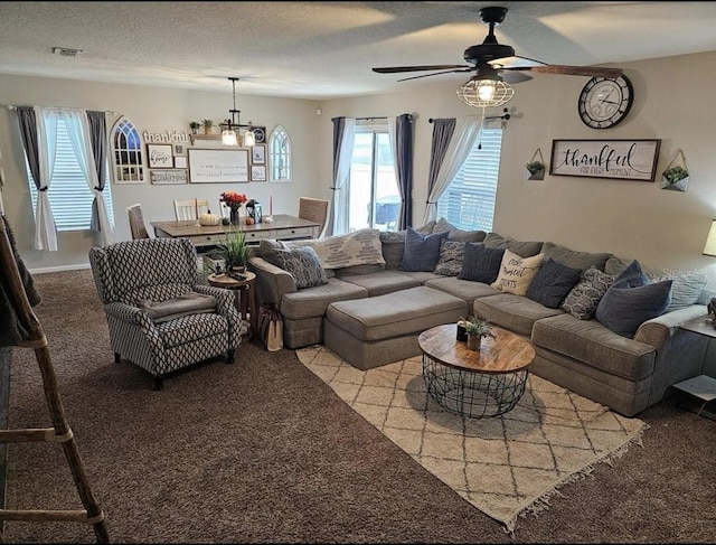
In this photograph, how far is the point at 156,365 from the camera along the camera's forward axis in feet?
10.8

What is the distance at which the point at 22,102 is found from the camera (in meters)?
5.75

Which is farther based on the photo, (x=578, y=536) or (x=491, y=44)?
(x=491, y=44)

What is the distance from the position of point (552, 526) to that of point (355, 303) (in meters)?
2.26

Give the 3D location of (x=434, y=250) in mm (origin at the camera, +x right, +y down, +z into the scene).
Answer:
(844, -246, 5078)

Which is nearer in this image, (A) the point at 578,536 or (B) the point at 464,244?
(A) the point at 578,536

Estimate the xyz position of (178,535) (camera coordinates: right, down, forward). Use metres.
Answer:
(-0.80, 1.17, 2.05)

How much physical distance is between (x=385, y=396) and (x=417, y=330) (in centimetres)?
80

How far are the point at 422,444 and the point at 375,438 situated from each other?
29 centimetres

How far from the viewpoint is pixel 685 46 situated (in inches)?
128

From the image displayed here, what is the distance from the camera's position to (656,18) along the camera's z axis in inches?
92.0

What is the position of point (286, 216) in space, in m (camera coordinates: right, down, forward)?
(-1.04, -0.82, 6.75)

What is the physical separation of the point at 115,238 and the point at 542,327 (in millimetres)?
5795

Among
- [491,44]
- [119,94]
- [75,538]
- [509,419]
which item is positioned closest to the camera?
[75,538]

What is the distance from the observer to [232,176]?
24.1 feet

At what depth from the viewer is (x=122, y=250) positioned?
3639mm

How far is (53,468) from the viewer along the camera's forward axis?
249cm

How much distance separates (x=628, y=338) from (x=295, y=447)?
2.42m

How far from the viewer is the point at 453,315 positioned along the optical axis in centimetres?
418

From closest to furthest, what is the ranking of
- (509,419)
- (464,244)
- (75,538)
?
(75,538) < (509,419) < (464,244)

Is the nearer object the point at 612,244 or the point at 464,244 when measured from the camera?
the point at 612,244

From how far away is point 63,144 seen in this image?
605 cm

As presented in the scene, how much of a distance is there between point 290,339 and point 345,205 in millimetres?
4076
